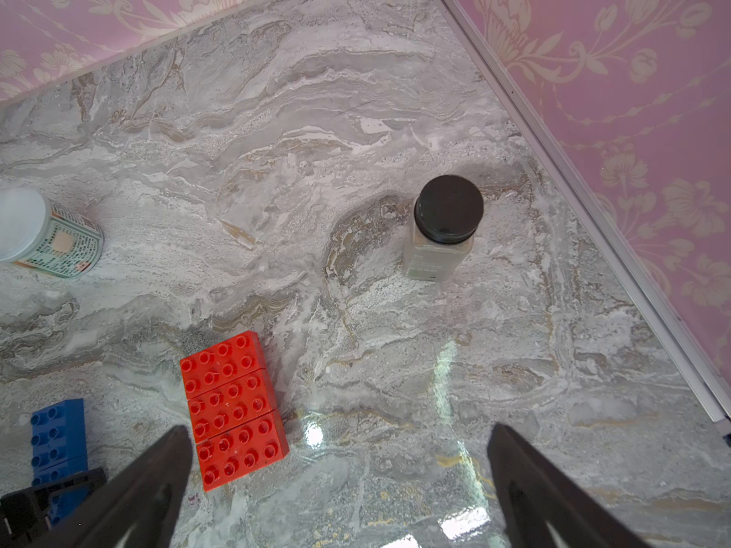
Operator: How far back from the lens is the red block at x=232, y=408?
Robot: 9.3 in
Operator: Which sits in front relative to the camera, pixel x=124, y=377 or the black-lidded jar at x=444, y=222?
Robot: the black-lidded jar at x=444, y=222
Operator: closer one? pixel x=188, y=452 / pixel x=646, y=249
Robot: pixel x=188, y=452
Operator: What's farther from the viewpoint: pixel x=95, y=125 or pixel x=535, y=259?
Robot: pixel x=95, y=125
